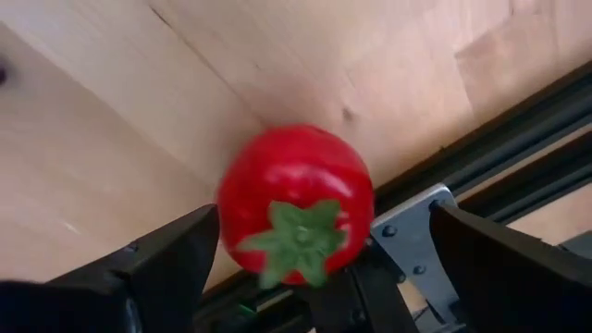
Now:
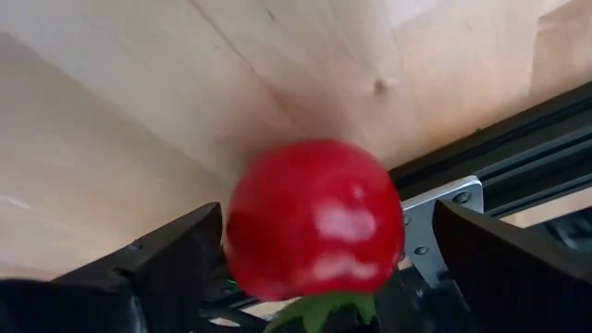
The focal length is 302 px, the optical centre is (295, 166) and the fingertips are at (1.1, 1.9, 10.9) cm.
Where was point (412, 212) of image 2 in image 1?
[395, 222]
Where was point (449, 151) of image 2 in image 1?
[421, 167]
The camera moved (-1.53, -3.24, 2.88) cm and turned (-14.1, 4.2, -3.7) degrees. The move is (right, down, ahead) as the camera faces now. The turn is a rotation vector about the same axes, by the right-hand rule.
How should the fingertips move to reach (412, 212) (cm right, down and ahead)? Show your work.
Same point in image 1: (395, 222)
Lens distortion: small
With the camera's turn undone = (395, 222) rotated by (14.1, -4.2, 3.7) degrees = (368, 152)
Shift in y = 152 - 212 = -60 px
Pixels from centre = 152 - 166 = -14 px
Depth = (focal length · move down - pixels from centre · move ahead) / shift = (302 · (-3.24) - (-14) · 2.88) / (-60) = (-978.48 - (-40.32)) / (-60) = -938.16 / (-60) = 15.6 cm
Right of the camera = (x - centre x) · depth / focal length = (412 - 295) · 15.6 / 302 = 6.0 cm
Down from the camera = (y - centre y) · depth / focal length = (212 - 166) · 15.6 / 302 = 2.4 cm
From the fingertips = (right, down, depth) - fingertips = (6.0, 2.4, 15.6) - (1.1, 1.9, 10.9) = (4.9, 0.5, 4.7) cm
Would closing now pinch that exact spot? no
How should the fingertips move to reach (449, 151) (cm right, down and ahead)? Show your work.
Same point in image 1: (421, 167)
Lens distortion: small
With the camera's turn undone = (421, 167) rotated by (14.1, -4.2, 3.7) degrees = (401, 100)
Shift in y = 100 - 151 = -51 px
Pixels from centre = 100 - 166 = -66 px
Depth = (focal length · move down - pixels from centre · move ahead) / shift = (302 · (-3.24) - (-66) · 2.88) / (-51) = (-978.48 - (-190.08)) / (-51) = -788.4 / (-51) = 15.5 cm
Right of the camera = (x - centre x) · depth / focal length = (449 - 295) · 15.5 / 302 = 7.9 cm
Down from the camera = (y - centre y) · depth / focal length = (151 - 166) · 15.5 / 302 = -0.8 cm
From the fingertips = (right, down, depth) - fingertips = (7.9, -0.8, 15.5) - (1.1, 1.9, 10.9) = (6.8, -2.7, 4.6) cm
Would closing now pinch that exact spot? no
